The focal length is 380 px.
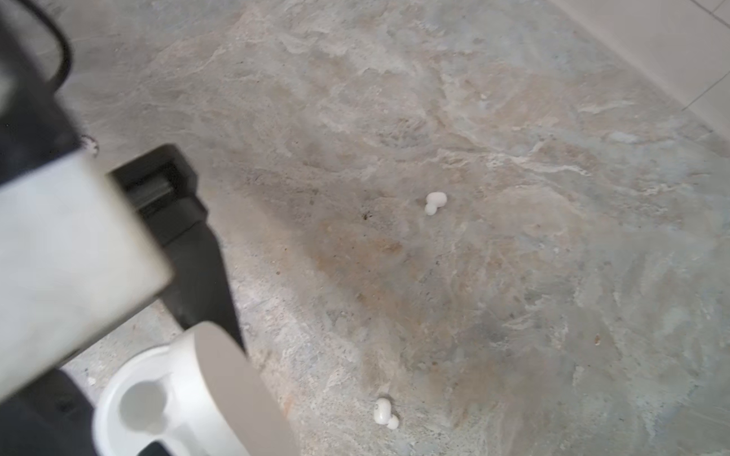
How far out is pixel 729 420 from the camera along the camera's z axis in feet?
1.228

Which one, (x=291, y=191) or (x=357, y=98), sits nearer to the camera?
(x=291, y=191)

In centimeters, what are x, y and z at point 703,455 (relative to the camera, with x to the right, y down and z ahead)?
(32.0, 20.2, 35.9)

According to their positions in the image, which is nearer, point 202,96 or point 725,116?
point 202,96

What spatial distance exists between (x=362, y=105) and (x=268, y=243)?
0.641 feet

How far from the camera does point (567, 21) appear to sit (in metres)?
0.554

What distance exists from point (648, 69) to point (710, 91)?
0.073m

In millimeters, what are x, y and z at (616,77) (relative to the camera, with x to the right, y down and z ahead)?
(315, -174, 525)

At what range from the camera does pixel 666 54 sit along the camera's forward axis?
0.527m

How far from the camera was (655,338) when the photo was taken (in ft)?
1.304

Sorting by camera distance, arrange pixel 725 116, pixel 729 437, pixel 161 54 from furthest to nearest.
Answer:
pixel 725 116 → pixel 161 54 → pixel 729 437

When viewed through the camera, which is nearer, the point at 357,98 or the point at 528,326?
the point at 528,326

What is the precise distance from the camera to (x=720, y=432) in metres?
0.369

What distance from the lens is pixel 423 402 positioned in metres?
0.348

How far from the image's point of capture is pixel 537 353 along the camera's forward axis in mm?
378

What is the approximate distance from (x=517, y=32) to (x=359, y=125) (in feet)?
0.834

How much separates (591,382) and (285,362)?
30.0 centimetres

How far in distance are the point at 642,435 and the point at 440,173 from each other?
1.023 feet

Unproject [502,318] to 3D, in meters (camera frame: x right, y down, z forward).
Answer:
(0.139, 0.089, 0.387)

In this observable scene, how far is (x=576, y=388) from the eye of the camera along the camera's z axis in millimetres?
369

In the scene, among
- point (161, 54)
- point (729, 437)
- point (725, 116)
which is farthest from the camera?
point (725, 116)

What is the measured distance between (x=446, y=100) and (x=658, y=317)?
0.320m

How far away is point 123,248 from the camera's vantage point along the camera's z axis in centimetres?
5.0
